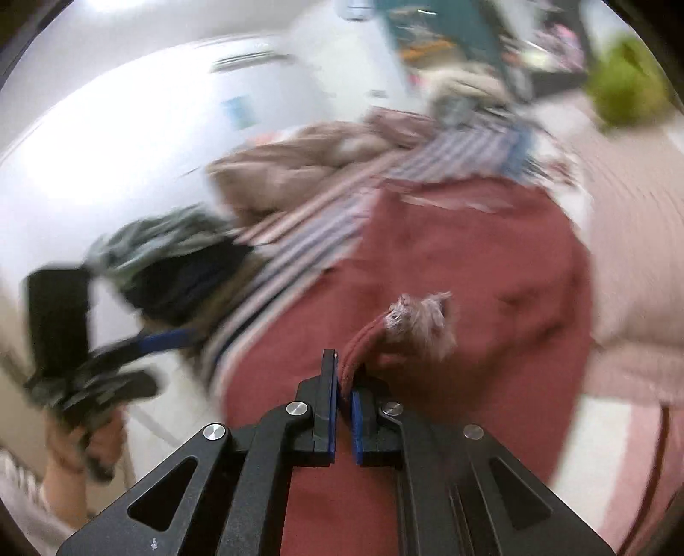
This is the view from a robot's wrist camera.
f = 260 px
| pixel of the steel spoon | no steel spoon in view |
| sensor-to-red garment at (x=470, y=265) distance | 0.231 m |
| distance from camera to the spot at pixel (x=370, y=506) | 0.117 m |
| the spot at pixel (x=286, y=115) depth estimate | 2.715 m |
